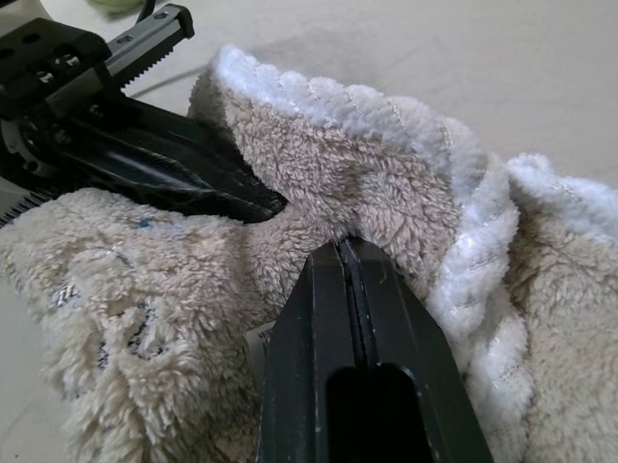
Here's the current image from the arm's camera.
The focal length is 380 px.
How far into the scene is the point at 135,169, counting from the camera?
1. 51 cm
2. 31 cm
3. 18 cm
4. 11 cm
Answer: 4
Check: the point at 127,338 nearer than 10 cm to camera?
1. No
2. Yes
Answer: 2
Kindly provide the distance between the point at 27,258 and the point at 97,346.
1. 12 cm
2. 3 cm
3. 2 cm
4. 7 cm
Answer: 2
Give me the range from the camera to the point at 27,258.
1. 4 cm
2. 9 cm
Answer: 2
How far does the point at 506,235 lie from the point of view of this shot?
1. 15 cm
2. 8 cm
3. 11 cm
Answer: 2
